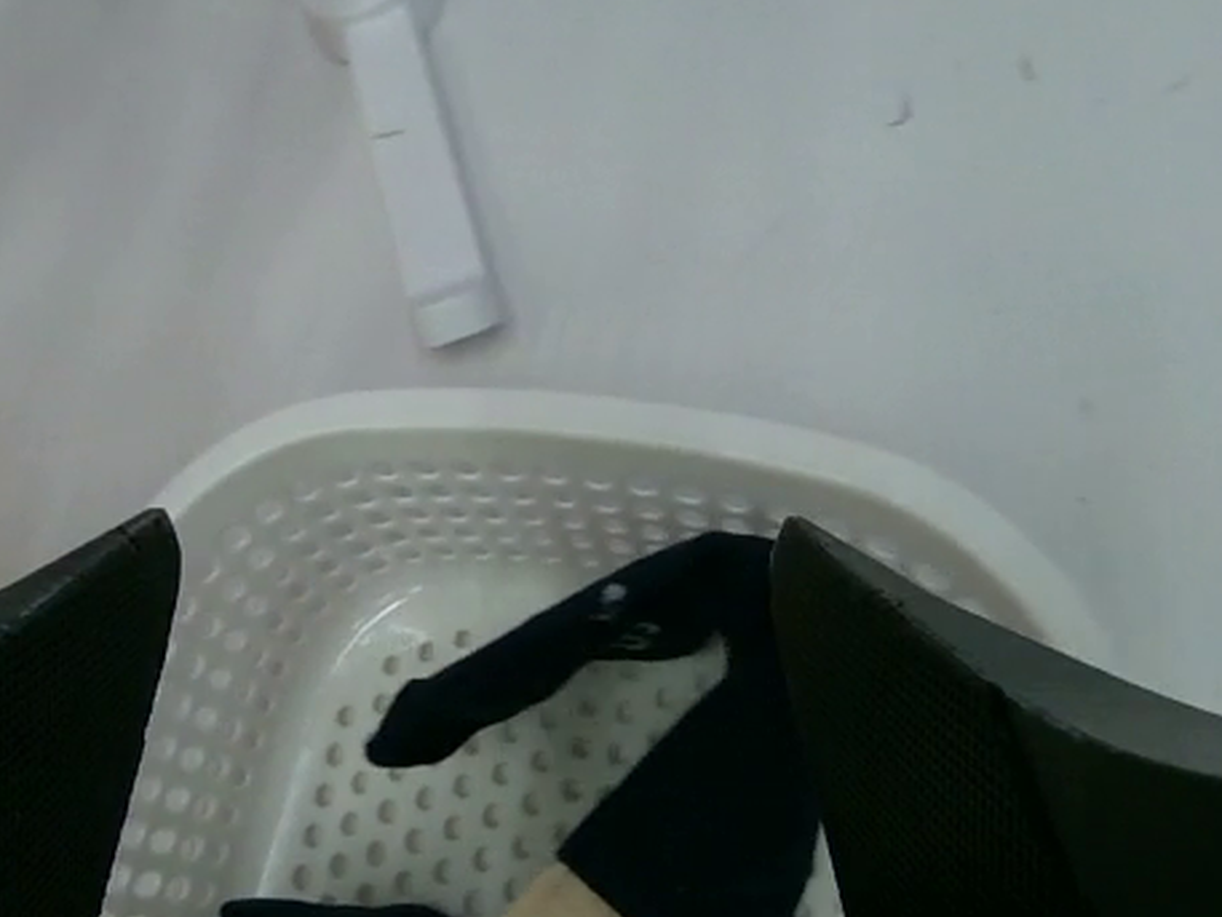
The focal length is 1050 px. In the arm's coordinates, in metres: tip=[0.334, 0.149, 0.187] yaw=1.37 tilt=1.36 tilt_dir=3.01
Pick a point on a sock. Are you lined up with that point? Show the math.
Sock: pixel (667, 602)
Going straight down, the gripper lands at: (664, 747)
Gap right in the image ≈ 0.012 m
Gap up in the image ≈ 0.023 m
Image right, in the arm's axes = (cos(yaw), sin(yaw)) = (cos(1.37), sin(1.37)) = (0.199, 0.980)
Image up, in the arm's axes = (-sin(yaw), cos(yaw)) = (-0.980, 0.199)
Move = gap right × image right + gap up × image up = 0.012 × (0.199, 0.980) + 0.023 × (-0.980, 0.199) = (-0.020, 0.016) m
Goal = tip + move = (0.334, 0.149) + (-0.020, 0.016) = (0.314, 0.165) m
Distance to move = √((-0.020)² + 0.016²) = 0.026 m
Lined up (within 0.02 m)? 0.026 ≥ 0.02, so no
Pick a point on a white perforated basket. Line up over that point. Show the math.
White perforated basket: pixel (370, 536)
Going straight down, the gripper lands at: (664, 747)
Gap right in the image ≈ -0.076 m
Gap up in the image ≈ 0.058 m
Image right, in the arm's axes = (cos(yaw), sin(yaw)) = (cos(1.37), sin(1.37)) = (0.199, 0.980)
Image up, in the arm's axes = (-sin(yaw), cos(yaw)) = (-0.980, 0.199)
Move = gap right × image right + gap up × image up = -0.076 × (0.199, 0.980) + 0.058 × (-0.980, 0.199) = (-0.072, -0.063) m
Goal = tip + move = (0.334, 0.149) + (-0.072, -0.063) = (0.262, 0.086) m
Distance to move = √((-0.072)² + (-0.063)²) = 0.096 m
Lined up already (within 0.02 m)? 0.096 ≥ 0.02, so no
